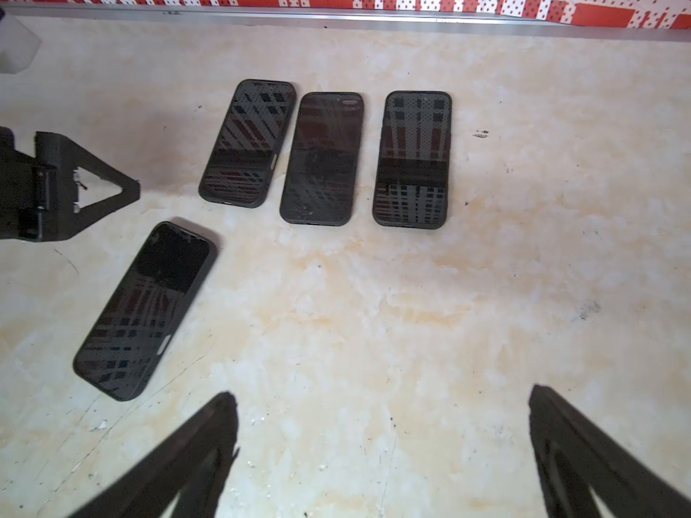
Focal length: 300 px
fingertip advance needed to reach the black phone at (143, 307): 173mm
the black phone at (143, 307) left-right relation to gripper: Left
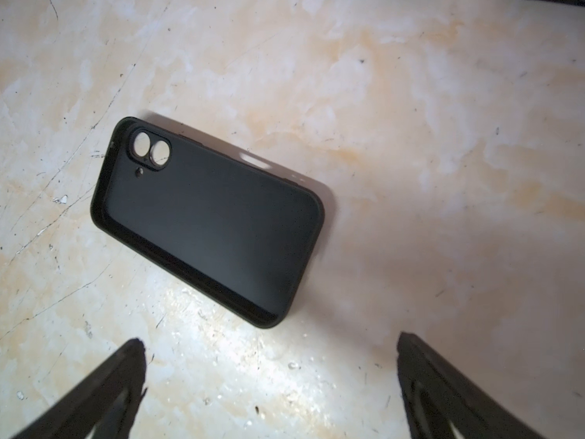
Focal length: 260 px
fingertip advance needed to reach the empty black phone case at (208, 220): 78mm
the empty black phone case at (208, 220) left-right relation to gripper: Left
